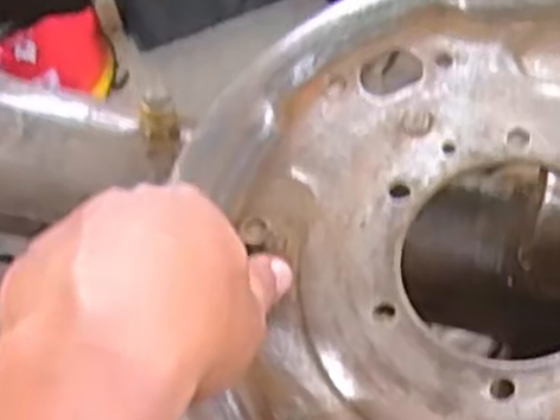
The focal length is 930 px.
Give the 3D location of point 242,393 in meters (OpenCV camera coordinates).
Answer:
(-0.014, 0.072, 0.364)

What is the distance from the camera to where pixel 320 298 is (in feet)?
1.26

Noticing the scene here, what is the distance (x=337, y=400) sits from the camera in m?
0.36

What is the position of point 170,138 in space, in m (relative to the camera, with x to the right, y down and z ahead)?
(-0.050, -0.033, 0.446)

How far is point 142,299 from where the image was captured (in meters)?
0.27

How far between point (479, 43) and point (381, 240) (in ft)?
0.36

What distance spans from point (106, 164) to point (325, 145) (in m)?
0.10

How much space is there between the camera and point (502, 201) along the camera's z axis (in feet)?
1.36

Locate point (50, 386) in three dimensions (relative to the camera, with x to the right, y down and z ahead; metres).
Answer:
(-0.059, 0.046, 0.246)

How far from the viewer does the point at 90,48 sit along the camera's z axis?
81.4 centimetres

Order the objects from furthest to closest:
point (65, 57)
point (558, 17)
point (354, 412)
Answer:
point (65, 57)
point (558, 17)
point (354, 412)

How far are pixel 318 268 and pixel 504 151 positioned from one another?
0.316 ft

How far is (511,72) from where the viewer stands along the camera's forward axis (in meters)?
0.41

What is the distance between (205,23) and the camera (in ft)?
2.62

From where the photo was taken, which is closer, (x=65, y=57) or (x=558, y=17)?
(x=558, y=17)

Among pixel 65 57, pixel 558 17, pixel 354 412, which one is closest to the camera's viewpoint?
pixel 354 412

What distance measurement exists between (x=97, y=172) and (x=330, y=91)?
11.4cm

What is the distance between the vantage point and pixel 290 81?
0.43m

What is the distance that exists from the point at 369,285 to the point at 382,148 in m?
0.07

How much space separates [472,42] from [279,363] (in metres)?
0.17

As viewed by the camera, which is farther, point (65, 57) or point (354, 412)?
point (65, 57)

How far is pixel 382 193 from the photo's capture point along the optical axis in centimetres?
39.9
